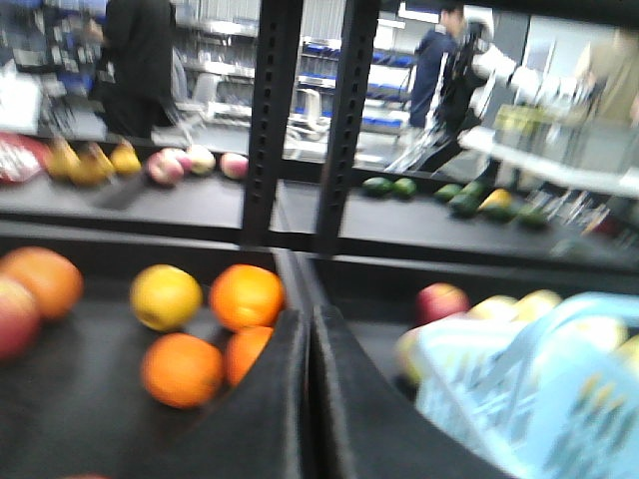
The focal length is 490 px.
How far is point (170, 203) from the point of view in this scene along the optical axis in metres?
1.197

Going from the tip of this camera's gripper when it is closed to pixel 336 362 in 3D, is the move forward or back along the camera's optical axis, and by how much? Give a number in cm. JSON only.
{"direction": "back", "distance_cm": 2.9}

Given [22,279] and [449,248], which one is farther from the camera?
[449,248]

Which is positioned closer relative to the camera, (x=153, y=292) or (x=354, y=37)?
(x=153, y=292)

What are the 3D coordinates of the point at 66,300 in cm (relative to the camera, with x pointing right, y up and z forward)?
(-30.4, -10.5, 63.0)

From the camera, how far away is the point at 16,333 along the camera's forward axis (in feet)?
1.749

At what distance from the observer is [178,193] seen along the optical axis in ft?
4.232

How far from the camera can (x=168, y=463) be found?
0.061 m

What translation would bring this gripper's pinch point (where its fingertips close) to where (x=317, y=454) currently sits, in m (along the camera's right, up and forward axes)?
(0.002, -0.026, -0.003)

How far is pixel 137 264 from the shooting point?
0.781 meters

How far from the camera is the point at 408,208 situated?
149.1 cm

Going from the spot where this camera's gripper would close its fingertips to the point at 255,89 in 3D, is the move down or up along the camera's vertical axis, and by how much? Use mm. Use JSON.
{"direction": "up", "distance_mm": 226}

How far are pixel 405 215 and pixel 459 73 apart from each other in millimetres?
1386

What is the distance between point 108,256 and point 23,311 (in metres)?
0.235

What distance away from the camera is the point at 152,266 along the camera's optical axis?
0.786 m

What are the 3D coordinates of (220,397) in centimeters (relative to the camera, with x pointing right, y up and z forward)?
(-9.6, -19.8, 54.8)

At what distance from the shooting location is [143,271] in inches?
30.93

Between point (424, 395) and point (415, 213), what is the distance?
3.441 feet

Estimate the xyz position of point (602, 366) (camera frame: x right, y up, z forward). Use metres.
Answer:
(0.272, -0.137, 0.460)

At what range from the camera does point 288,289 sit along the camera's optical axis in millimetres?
687

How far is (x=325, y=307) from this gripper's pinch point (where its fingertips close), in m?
0.061

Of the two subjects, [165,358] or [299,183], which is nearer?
[165,358]

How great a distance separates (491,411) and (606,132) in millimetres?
2343

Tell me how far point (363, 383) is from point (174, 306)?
22.96 inches

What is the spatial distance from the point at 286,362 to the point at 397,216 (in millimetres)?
1319

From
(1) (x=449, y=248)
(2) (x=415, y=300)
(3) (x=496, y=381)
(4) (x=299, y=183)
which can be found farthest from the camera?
(4) (x=299, y=183)

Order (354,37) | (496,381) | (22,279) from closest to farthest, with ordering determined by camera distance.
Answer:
(496,381), (22,279), (354,37)
